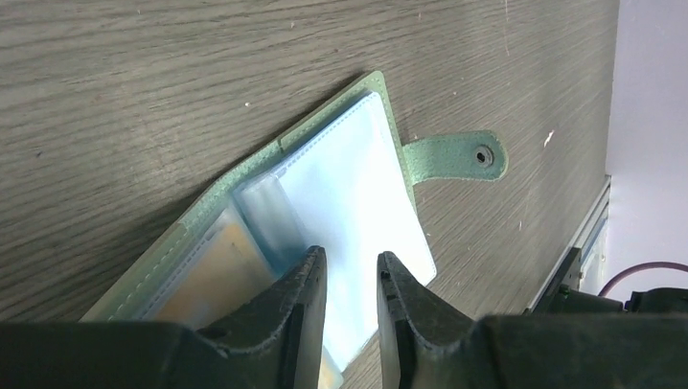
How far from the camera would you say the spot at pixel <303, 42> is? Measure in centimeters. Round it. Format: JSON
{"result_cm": 14}
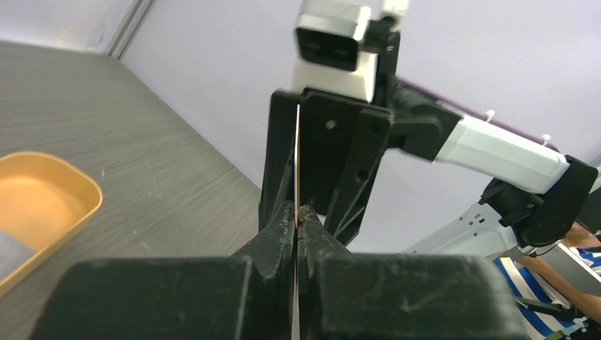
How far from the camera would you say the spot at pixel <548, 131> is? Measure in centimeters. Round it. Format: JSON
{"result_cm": 63}
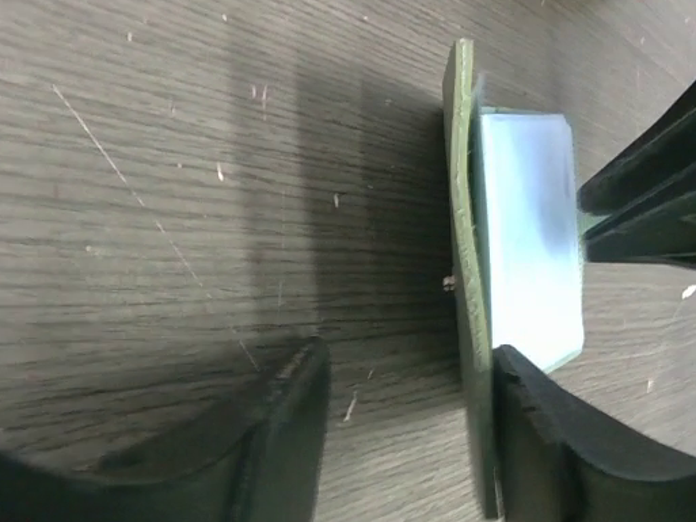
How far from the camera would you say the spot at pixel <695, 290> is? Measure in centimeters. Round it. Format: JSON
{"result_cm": 38}
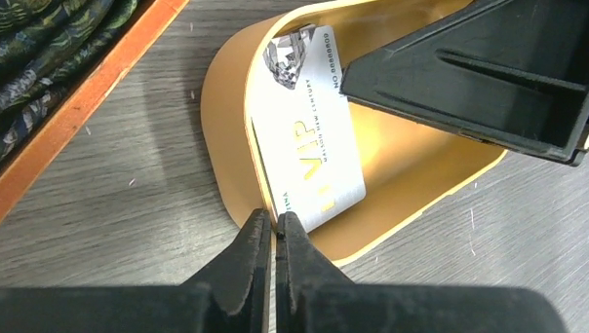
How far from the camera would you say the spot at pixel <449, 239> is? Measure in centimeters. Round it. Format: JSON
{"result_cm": 30}
